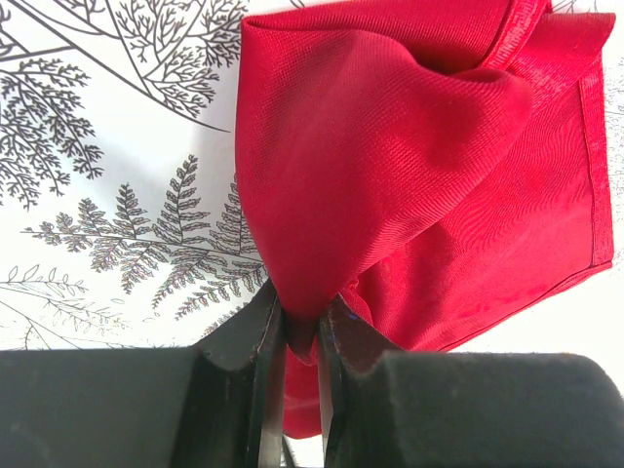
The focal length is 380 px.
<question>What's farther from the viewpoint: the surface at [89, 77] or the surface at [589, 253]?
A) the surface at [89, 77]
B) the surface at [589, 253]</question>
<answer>B</answer>
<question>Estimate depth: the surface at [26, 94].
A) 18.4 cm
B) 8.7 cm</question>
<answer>B</answer>
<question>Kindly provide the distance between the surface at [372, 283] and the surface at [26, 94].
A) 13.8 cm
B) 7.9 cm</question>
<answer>A</answer>
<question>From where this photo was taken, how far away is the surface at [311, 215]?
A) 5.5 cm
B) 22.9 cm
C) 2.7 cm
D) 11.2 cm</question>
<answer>D</answer>
